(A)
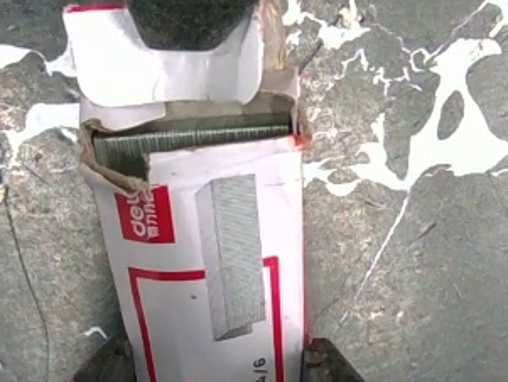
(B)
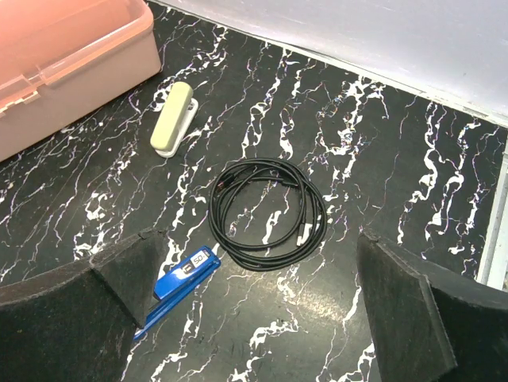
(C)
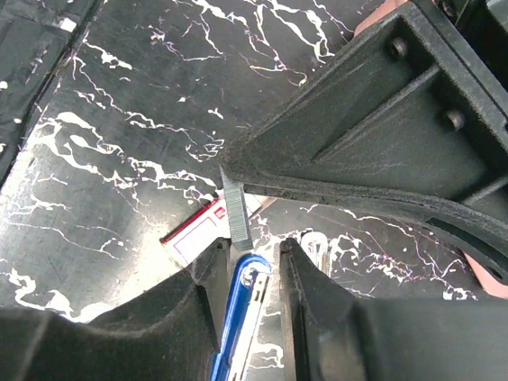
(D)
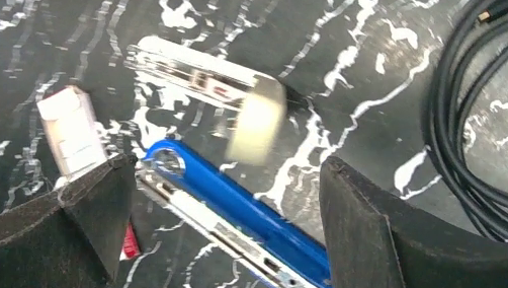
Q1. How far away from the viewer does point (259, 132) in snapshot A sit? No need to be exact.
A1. roughly 12 centimeters

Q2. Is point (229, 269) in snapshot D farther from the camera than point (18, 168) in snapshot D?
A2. no

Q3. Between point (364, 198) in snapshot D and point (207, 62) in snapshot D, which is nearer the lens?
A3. point (364, 198) in snapshot D

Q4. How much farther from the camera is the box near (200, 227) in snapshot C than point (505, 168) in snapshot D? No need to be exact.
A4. 12 centimeters

